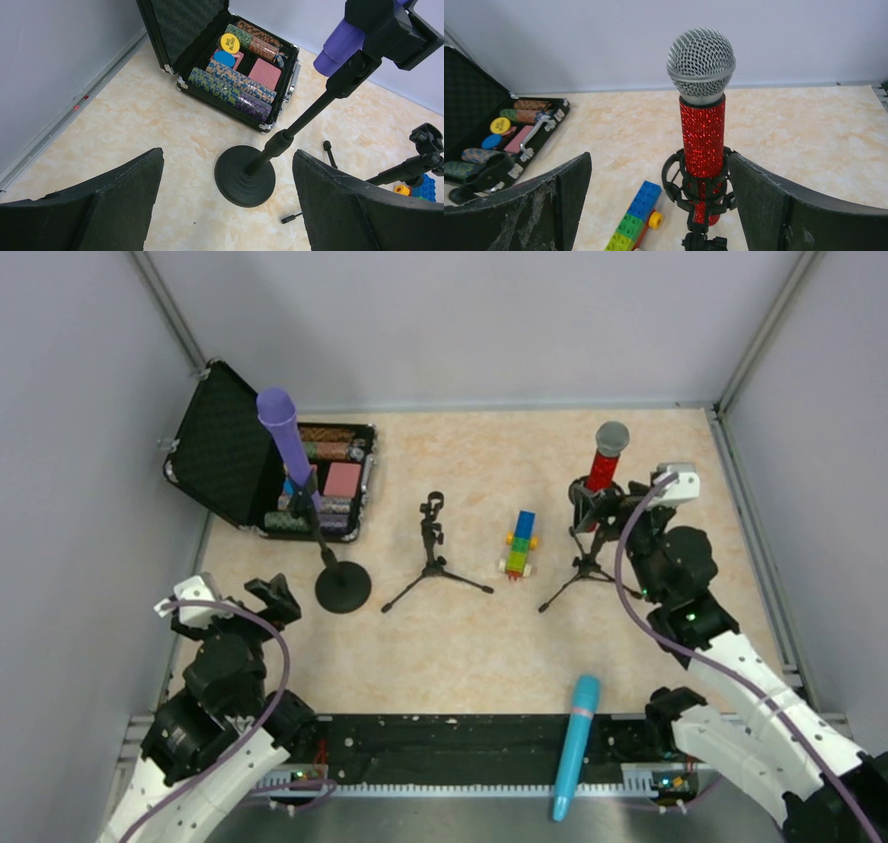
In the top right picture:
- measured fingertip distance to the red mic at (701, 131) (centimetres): 5.7
